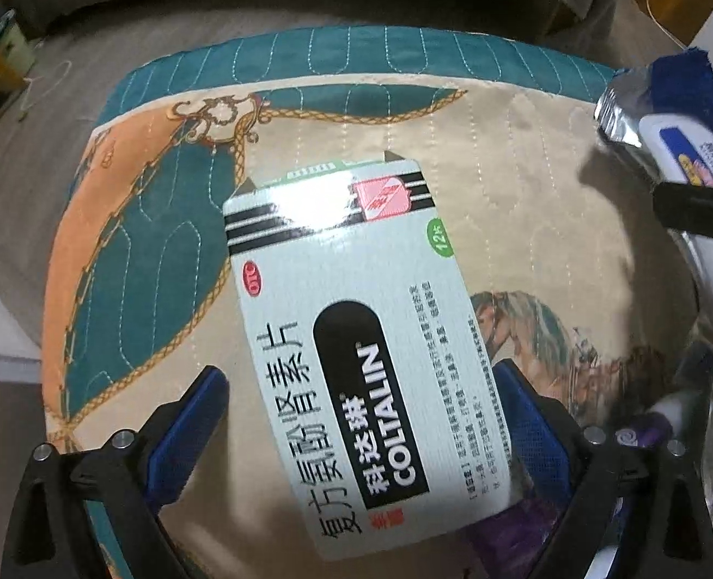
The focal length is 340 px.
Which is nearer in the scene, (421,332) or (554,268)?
(421,332)

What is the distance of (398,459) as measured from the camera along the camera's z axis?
8.9 centimetres

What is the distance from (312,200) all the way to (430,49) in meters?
0.107

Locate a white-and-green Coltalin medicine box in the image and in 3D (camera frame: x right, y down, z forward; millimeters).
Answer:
(359,350), at (1, 18, 96)

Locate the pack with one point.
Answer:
[687, 132]

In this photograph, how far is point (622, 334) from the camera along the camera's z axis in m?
0.113

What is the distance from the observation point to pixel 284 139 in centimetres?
12.9

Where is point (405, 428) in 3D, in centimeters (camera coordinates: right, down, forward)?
(1.4, 4.1, 9.1)

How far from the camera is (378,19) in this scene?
45.3 cm

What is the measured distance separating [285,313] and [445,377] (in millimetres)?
51

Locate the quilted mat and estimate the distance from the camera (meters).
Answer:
[141, 253], 0.122 meters

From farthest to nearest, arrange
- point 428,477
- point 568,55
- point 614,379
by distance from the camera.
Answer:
point 568,55 > point 614,379 > point 428,477

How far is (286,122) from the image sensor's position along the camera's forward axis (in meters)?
0.129

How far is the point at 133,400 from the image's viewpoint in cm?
11.0

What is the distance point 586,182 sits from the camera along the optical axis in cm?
12.5

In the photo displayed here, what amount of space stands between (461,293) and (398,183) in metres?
0.042

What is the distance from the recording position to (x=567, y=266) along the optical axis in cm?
12.0

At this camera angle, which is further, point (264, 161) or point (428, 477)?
point (264, 161)

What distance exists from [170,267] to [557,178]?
0.560 feet

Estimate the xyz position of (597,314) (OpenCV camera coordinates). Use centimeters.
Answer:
(10.2, 1.2, 11.5)
